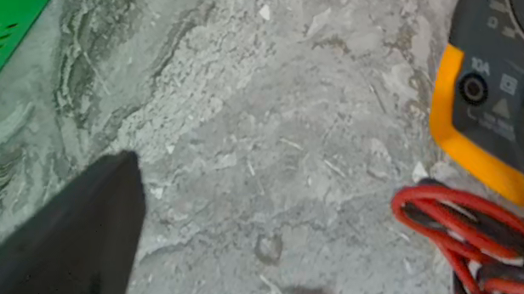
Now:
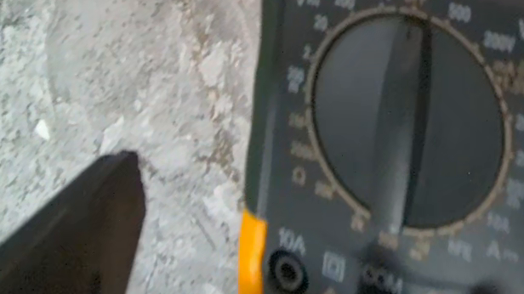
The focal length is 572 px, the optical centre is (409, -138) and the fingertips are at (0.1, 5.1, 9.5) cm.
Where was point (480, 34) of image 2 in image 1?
out of view
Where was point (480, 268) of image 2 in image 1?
out of view
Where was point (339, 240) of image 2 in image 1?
[515, 67]
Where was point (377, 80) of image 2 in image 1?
out of view
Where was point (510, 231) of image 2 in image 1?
out of view
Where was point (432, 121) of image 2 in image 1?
out of view
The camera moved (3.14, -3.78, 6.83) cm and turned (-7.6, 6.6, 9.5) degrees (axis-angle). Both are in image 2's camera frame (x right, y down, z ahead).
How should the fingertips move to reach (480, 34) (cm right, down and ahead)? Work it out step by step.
Same point in image 1: out of view, so can't triangulate
Depth ≈ 9.8 cm
Right of the camera ≈ 1.2 cm
Down from the camera ≈ 2.7 cm
Offset = (right, down, depth) − fingertips = (1.2, 2.7, 9.8) − (0.1, 5.1, 9.5) = (1.1, -2.4, 0.3) cm
Is that point where the fingertips would close? no
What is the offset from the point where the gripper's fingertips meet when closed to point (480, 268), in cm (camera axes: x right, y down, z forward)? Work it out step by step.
Same point in image 1: out of view, so can't triangulate
Depth ≈ 9.8 cm
Right of the camera ≈ 1.2 cm
Down from the camera ≈ 6.5 cm
Offset = (right, down, depth) − fingertips = (1.2, 6.5, 9.8) − (0.1, 5.1, 9.5) = (1.1, 1.4, 0.3) cm
Is that point where the fingertips would close? maybe
